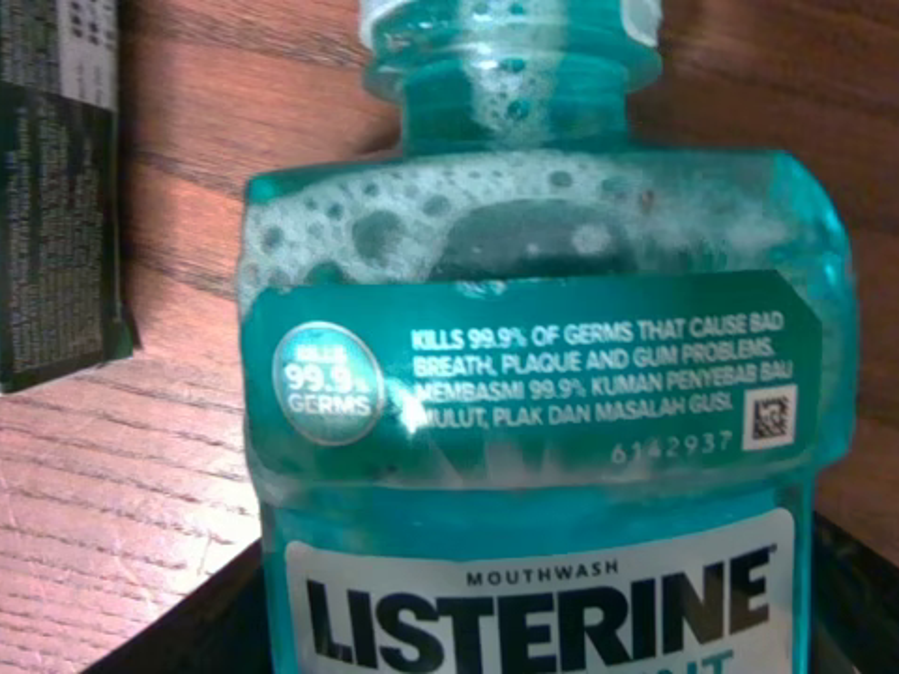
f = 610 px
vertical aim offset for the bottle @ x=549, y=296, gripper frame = Up by 5.2 centimeters.
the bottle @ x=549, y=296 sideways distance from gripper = Right by 0.3 centimeters.
